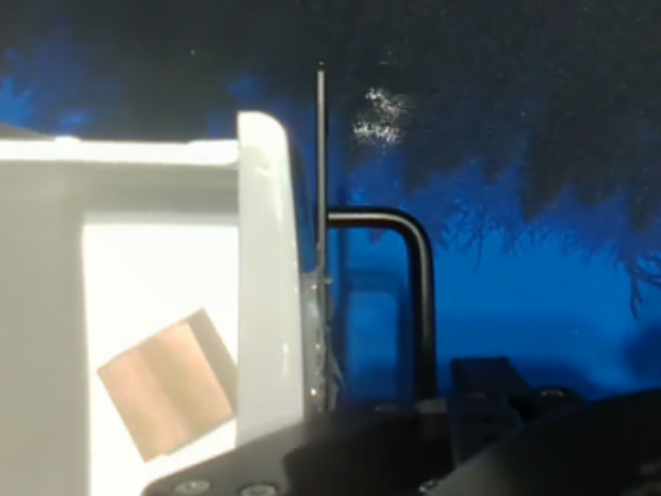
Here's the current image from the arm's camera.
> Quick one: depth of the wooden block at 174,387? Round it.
Maybe 10 inches.
